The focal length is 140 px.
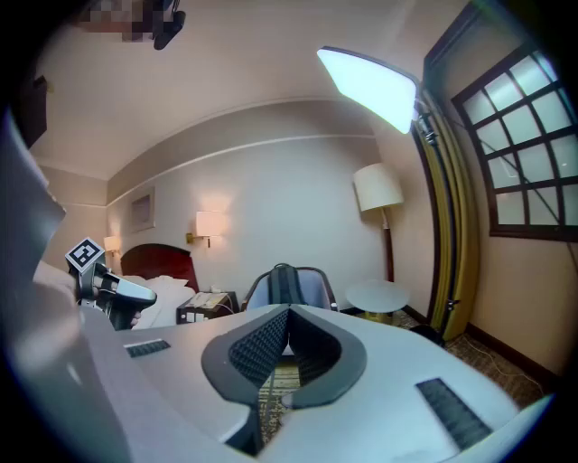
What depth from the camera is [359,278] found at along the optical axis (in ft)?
4.792

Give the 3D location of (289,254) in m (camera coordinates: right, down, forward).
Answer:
(0.007, 0.219, 1.479)

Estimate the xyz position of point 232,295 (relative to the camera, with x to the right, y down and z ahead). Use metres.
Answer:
(-0.656, 0.707, 1.445)

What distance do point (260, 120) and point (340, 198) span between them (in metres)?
1.416

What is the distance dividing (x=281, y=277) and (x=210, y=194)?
4.144 ft

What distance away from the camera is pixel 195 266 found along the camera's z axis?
59.95 inches

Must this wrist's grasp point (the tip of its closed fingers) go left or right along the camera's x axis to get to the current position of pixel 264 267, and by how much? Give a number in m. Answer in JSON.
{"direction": "left", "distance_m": 0.271}

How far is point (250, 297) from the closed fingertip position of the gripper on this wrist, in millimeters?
1086

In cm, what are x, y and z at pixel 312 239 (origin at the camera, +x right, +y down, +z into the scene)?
(26.3, 5.0, 146.5)

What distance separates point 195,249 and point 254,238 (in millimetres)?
803

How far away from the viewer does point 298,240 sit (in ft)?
4.826

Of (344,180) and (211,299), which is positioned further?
(344,180)

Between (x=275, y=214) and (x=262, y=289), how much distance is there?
79.0 cm

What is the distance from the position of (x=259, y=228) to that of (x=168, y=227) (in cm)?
133.9

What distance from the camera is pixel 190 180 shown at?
1482mm

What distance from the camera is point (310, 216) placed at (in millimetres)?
1458

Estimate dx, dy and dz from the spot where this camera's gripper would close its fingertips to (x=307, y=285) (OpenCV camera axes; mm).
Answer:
(192, 447, 1183)

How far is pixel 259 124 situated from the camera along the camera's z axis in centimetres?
142.4

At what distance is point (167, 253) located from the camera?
1.507 meters

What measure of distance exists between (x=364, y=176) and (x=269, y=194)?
1021mm

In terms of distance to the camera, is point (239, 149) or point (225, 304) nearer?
point (225, 304)

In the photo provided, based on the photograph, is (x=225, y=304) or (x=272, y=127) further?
(x=272, y=127)

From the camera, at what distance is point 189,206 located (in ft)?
4.903

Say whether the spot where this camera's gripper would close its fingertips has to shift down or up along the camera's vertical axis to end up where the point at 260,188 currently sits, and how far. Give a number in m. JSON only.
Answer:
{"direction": "up", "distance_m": 0.571}

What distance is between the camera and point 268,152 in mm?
1450
